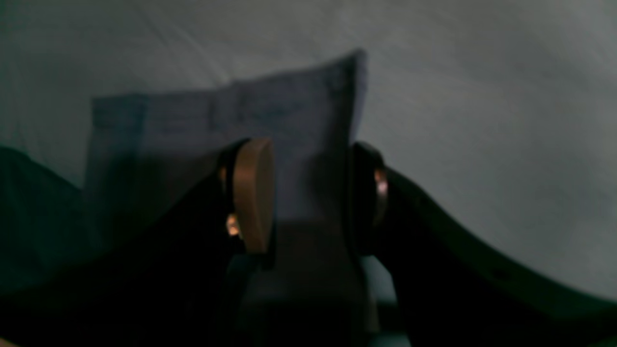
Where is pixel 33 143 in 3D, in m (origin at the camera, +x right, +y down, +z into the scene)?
(-0.201, -0.022, 0.190)

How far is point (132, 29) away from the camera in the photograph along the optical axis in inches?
6.91

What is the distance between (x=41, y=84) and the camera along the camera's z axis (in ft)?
0.62

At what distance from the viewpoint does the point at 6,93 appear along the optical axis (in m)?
0.20

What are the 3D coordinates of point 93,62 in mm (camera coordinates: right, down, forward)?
(-150, -78, 182)

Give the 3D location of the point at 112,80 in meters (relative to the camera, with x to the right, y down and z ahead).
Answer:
(-0.134, -0.063, 0.178)

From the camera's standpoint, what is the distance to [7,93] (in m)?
0.20

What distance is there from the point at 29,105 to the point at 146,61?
0.10 metres

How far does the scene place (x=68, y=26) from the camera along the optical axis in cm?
18.8

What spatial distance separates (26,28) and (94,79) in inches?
3.33

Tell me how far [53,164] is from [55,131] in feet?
0.08

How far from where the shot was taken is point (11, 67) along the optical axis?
198mm

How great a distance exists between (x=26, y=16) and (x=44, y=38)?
0.03 metres

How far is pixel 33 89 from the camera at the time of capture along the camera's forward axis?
7.53 inches

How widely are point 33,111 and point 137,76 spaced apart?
3.64 inches

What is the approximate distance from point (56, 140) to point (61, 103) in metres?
0.03

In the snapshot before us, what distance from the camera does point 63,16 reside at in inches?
7.49

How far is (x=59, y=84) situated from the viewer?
0.613 feet
